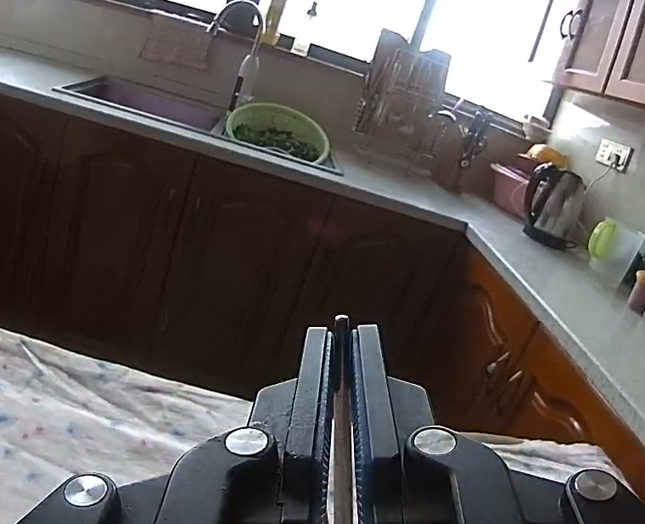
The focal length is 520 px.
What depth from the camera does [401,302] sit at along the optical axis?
1.411 m

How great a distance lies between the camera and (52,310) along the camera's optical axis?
1.361 metres

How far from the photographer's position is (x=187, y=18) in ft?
5.588

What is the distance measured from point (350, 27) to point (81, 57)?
3.270 ft

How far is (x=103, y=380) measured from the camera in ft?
1.494

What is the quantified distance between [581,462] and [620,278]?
0.831m

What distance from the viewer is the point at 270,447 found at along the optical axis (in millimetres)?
76

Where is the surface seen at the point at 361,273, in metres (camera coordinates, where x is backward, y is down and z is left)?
(-1.371, 0.029, -0.103)

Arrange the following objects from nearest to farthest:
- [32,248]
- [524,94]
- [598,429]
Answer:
[598,429] → [32,248] → [524,94]

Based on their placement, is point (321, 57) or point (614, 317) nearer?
point (614, 317)

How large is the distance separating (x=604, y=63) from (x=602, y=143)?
1.477 ft

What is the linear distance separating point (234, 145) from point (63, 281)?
2.011 ft

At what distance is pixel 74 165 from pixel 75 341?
529 mm

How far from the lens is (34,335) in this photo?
139.1 cm

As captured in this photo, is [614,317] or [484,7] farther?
[484,7]

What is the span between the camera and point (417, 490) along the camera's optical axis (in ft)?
0.234

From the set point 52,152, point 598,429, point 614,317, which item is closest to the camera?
point 598,429

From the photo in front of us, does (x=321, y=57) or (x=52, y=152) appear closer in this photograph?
(x=52, y=152)

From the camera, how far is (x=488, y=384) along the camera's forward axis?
41.59 inches

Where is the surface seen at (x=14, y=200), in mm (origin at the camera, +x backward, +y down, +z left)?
(-1221, -144, 822)

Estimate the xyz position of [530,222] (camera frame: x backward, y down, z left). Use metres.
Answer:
(-1.435, -0.107, -0.603)

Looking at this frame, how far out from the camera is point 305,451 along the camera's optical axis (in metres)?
0.078

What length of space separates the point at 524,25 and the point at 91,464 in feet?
6.608
